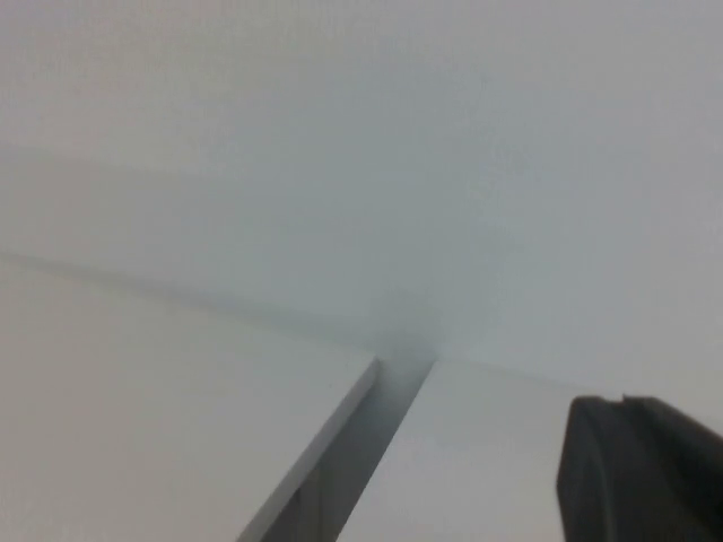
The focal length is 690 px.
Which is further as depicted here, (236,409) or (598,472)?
(236,409)

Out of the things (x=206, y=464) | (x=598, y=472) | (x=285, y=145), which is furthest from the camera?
(x=285, y=145)

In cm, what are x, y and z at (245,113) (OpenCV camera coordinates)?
(-12.2, -16.9, 70.7)

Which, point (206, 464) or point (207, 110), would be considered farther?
point (207, 110)

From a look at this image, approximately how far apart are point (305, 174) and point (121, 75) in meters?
0.229

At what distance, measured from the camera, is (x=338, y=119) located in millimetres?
675

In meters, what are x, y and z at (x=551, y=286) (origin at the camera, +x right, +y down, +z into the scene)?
(0.183, 0.008, 0.671)

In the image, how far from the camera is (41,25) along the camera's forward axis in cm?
74.9

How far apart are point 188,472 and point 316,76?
0.380 meters

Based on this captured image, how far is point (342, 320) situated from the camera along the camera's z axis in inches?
30.42

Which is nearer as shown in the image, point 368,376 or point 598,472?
point 598,472

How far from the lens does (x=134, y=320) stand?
79.5 centimetres

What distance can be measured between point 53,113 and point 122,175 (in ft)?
0.344

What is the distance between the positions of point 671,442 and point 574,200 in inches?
21.98

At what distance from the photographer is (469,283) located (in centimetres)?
70.0

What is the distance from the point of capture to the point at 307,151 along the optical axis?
70.0 cm

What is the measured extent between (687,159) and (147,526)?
518 mm

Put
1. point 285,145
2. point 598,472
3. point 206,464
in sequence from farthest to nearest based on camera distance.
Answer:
point 285,145 > point 206,464 > point 598,472

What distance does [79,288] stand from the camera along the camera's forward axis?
86.8cm

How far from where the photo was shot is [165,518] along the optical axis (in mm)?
514

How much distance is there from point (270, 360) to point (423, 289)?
0.177 metres

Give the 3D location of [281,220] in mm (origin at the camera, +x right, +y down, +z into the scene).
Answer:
(-90, -62, 747)

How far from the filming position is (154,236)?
819mm
